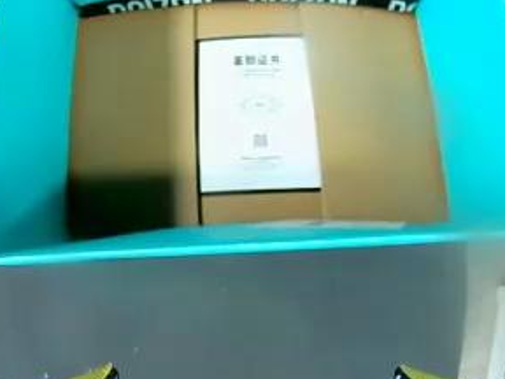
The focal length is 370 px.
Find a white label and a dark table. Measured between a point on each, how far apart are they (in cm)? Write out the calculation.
White label: pixel (260, 118), depth: about 34.6 cm
Dark table: pixel (223, 337), depth: about 34.9 cm
Offset in the image plane: about 21.5 cm
Depth offset = 34.9 - 34.6 = 0.3 cm
Straight-line distance = sqrt(offset in the image plane^2 + depth offset^2) = sqrt(21.5^2 + 0.3^2) = 21.5 cm
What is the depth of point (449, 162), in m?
0.33
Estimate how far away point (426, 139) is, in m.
0.34
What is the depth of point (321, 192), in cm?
34.7
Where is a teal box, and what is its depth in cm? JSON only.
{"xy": [14, 92], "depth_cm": 23.5}
